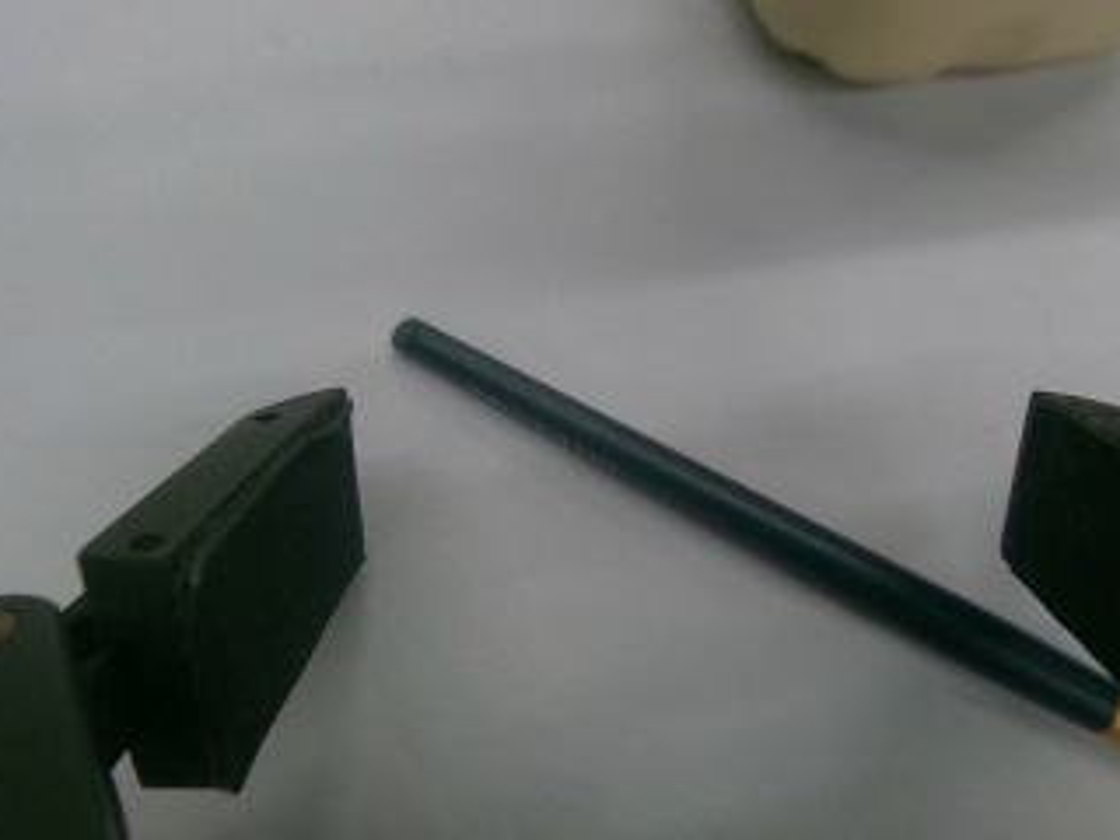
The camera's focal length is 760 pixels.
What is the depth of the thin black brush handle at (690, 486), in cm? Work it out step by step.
Actual span ≈ 11.8 cm
Endpoints: (396, 331), (1114, 711)
Apparent span = √((1114 - 396)² + (711 - 331)²) = 812 px
Distance = focal length × actual span / apparent span = 760 × 11.8 / 812 = 11.0 cm
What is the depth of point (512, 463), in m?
0.113
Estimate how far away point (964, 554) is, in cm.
11.4
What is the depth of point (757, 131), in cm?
13.6
